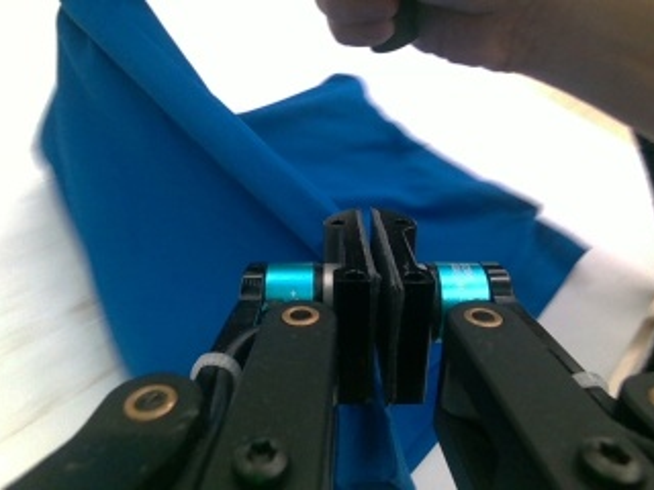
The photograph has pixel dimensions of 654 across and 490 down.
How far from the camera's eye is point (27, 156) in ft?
0.792

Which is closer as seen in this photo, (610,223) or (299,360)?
(299,360)

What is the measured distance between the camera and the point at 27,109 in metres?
0.270

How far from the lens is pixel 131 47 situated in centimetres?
17.1

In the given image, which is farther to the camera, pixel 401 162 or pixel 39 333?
pixel 401 162

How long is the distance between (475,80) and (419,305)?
396mm

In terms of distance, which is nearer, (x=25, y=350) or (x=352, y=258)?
(x=352, y=258)

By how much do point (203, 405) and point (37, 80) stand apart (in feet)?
1.046

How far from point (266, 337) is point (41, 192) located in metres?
0.211

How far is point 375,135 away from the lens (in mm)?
301

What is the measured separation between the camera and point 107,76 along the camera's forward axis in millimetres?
182

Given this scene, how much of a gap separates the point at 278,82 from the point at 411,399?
30.7 centimetres

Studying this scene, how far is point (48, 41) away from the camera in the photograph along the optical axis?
328 millimetres

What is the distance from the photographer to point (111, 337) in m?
0.179

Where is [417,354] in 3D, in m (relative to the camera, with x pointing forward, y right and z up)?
(0.086, 0.018, -0.021)

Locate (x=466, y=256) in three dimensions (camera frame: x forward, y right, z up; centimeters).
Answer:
(24.3, 7.7, -0.6)

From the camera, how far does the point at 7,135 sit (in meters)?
0.250

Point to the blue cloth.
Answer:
[203, 205]
